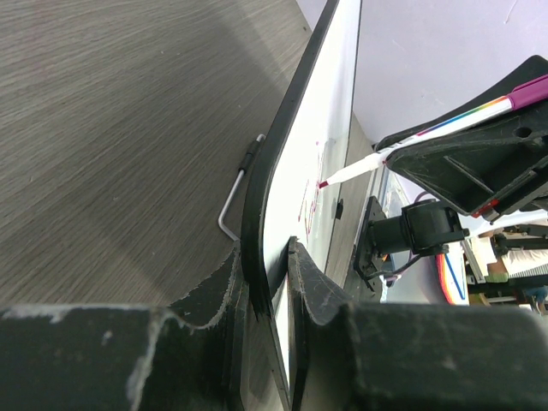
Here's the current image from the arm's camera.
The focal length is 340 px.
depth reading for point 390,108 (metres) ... 0.75
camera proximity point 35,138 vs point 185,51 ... point 35,138
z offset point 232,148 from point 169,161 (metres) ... 0.07
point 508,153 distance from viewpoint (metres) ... 0.22
